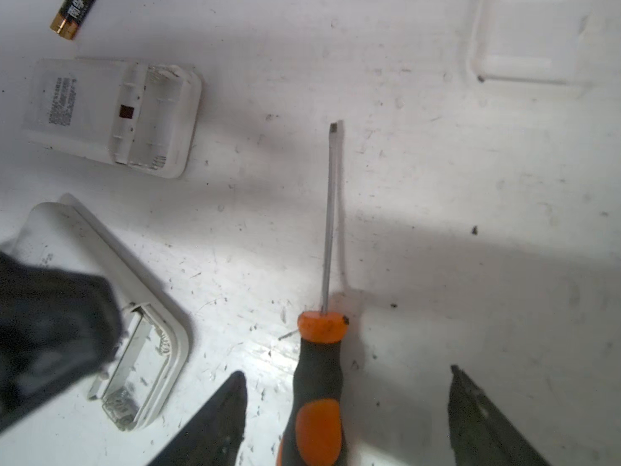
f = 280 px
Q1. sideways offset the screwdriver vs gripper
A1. Left by 1 centimeter.

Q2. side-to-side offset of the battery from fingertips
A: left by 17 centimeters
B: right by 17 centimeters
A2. A

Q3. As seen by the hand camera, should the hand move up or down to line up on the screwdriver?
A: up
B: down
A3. B

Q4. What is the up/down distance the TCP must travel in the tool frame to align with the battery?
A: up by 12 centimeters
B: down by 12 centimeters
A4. A

